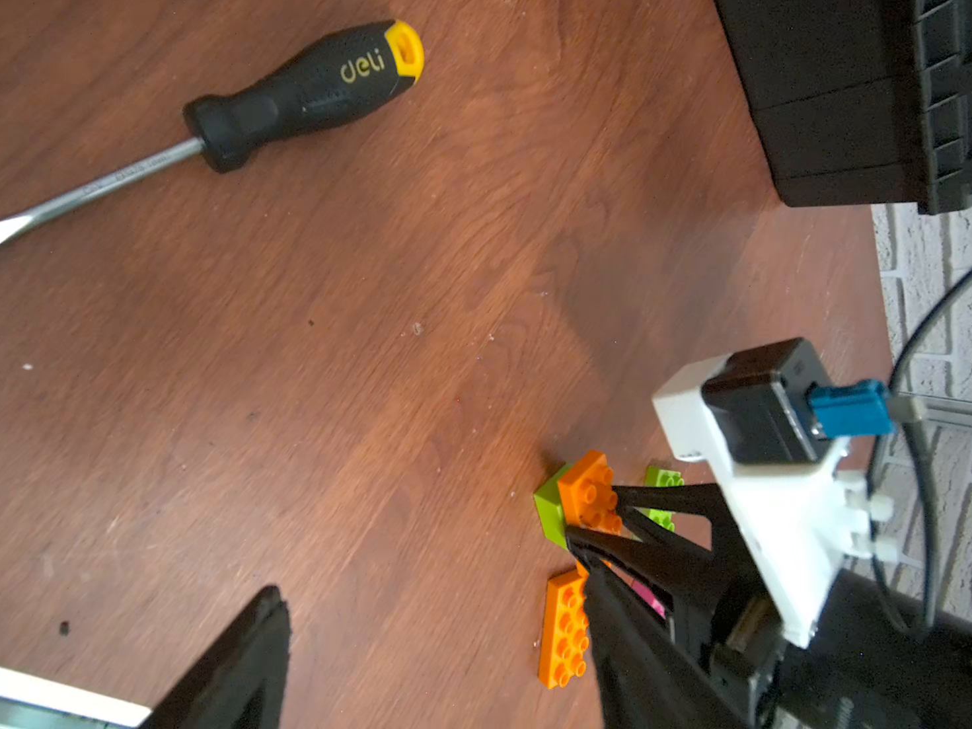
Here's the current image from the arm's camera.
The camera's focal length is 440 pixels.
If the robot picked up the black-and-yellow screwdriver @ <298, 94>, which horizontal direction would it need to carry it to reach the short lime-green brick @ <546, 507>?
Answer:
right
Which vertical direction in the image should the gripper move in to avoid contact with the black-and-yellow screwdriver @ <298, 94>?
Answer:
down
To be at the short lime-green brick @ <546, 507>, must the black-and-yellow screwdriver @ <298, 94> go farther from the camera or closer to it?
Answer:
farther
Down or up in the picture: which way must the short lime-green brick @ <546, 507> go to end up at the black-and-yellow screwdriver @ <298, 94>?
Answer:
up
